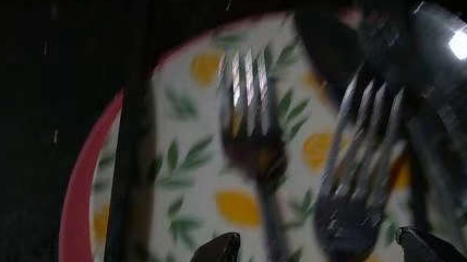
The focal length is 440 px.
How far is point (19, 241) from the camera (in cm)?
17.5
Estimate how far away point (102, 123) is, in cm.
18.5
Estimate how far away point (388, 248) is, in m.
0.160
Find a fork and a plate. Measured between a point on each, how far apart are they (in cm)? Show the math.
Fork: at (352, 197), depth ≈ 17.0 cm
Plate: at (190, 199), depth ≈ 17.2 cm
Offset in the image plane ≈ 6.3 cm
Depth offset = 17.2 - 17.0 = 0.2 cm
Straight-line distance = √(offset in the image plane² + depth offset²) = √(6.3² + 0.2²) = 6.3 cm
